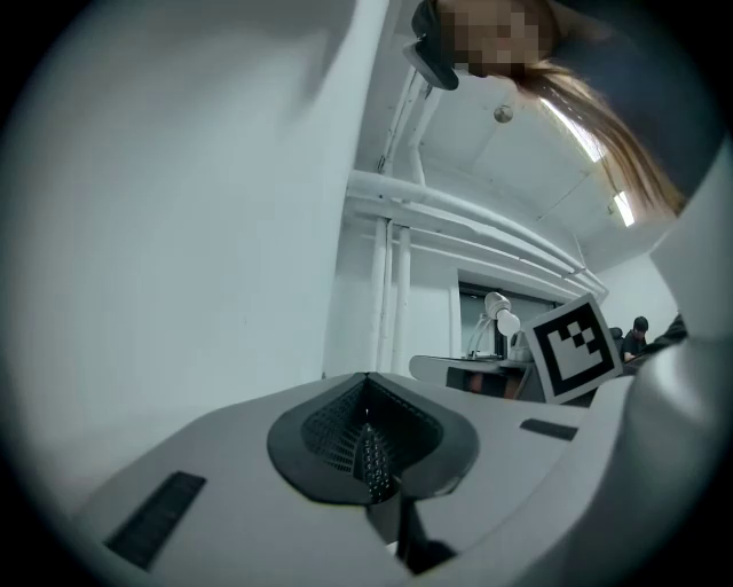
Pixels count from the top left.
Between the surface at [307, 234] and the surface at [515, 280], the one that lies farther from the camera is the surface at [515, 280].
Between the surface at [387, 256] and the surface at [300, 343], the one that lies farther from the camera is the surface at [387, 256].
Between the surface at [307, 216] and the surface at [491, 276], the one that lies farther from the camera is the surface at [491, 276].
